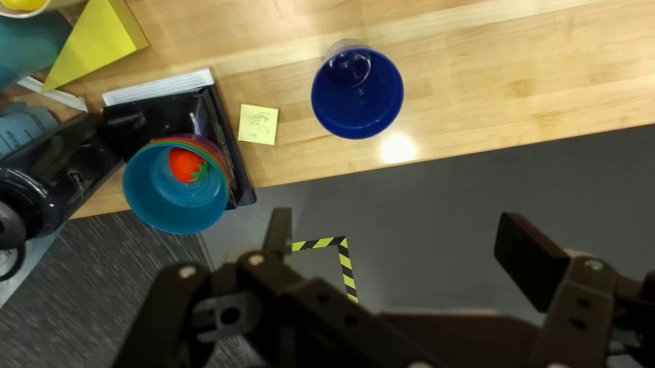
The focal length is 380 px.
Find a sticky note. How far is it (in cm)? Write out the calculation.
Position in the image: (258, 124)
Endpoints: (239, 122), (277, 127)
Size in the image = √((277 - 239)² + (127 - 122)²) = 38 px
Real size ≈ 5.2 cm
Depth = focal length · real size / size in the image = 380 · 5.2 / 38 = 52.0 cm
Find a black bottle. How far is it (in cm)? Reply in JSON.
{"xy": [57, 174], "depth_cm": 40.5}
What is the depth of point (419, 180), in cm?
167.4
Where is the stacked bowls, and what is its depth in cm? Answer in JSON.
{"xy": [176, 214], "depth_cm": 48.0}
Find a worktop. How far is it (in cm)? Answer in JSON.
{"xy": [486, 71], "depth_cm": 49.6}
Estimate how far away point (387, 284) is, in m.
1.973
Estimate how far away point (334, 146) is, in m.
0.547
